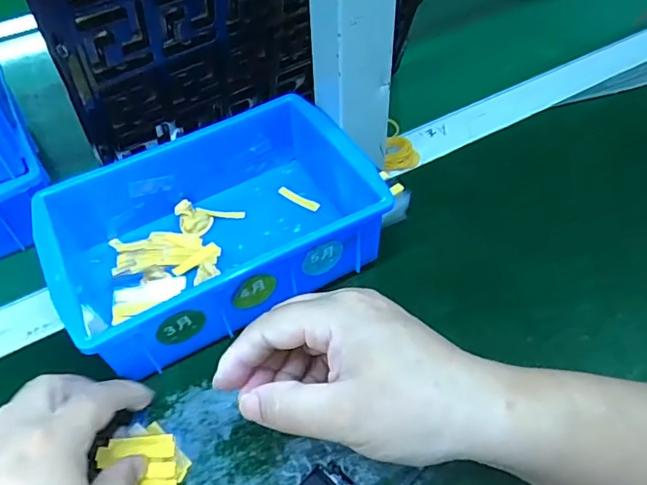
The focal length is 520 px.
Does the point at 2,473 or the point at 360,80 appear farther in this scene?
the point at 360,80

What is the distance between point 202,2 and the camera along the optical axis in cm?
32.9

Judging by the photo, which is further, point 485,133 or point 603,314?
point 485,133

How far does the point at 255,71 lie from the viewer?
1.362ft

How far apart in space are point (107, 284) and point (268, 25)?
219 millimetres

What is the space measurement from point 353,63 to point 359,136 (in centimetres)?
5.5

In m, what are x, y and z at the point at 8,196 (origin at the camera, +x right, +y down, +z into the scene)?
(-0.215, -0.031, 0.357)

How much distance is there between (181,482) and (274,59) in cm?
31.0

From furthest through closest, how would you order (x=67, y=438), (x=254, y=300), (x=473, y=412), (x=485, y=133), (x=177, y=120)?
1. (x=485, y=133)
2. (x=177, y=120)
3. (x=254, y=300)
4. (x=67, y=438)
5. (x=473, y=412)

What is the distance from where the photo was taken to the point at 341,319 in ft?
0.705

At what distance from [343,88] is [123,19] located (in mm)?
137

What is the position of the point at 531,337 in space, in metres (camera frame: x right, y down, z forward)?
(0.131, 0.060, 0.330)

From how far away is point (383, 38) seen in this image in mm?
330

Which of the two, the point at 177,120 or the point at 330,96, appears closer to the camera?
the point at 330,96

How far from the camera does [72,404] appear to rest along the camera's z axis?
243 mm

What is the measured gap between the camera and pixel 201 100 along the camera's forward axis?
0.399 meters

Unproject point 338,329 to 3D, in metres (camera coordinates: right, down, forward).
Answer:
(0.006, 0.036, 0.214)

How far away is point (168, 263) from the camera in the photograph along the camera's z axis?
364mm

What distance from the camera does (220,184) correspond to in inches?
16.09

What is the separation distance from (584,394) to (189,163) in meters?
0.295

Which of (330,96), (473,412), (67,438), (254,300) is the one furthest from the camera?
(330,96)

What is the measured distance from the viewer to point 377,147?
39.4 centimetres
